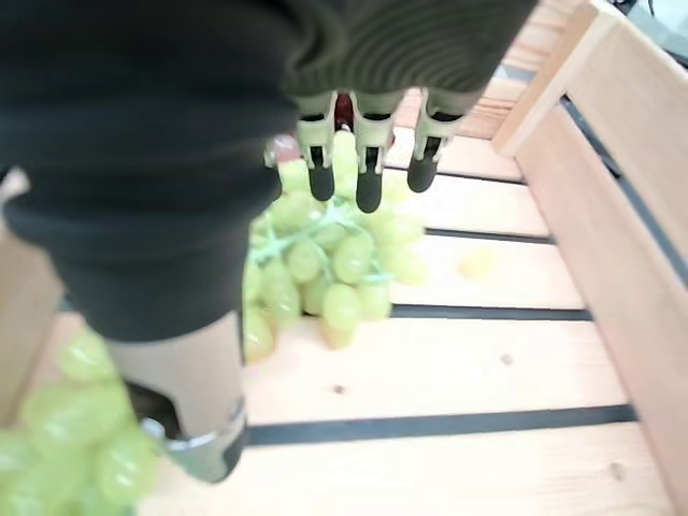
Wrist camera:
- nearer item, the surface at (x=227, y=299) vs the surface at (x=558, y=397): The surface at (x=227, y=299).
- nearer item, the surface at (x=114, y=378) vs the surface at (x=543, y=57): The surface at (x=114, y=378).
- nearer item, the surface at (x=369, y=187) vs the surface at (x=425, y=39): The surface at (x=425, y=39).
